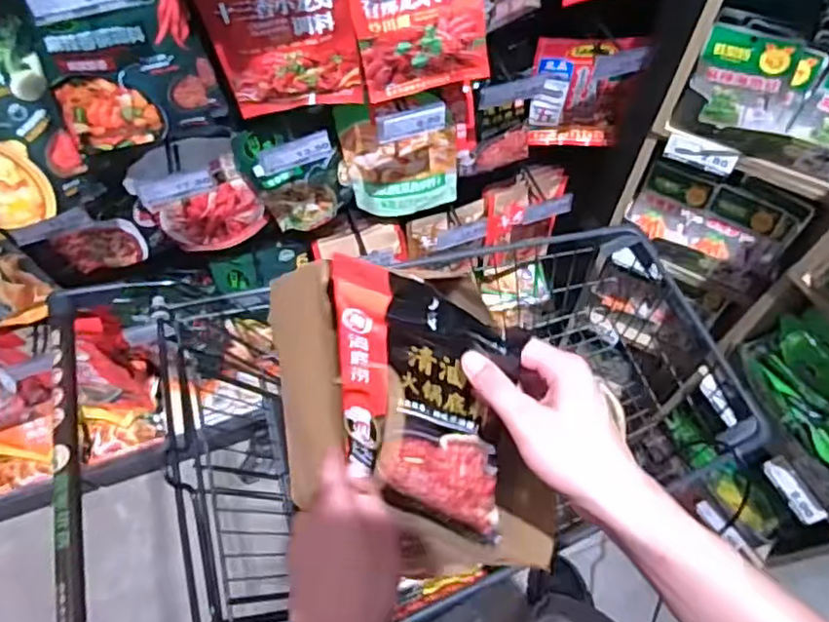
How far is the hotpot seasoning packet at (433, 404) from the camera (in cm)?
49.6
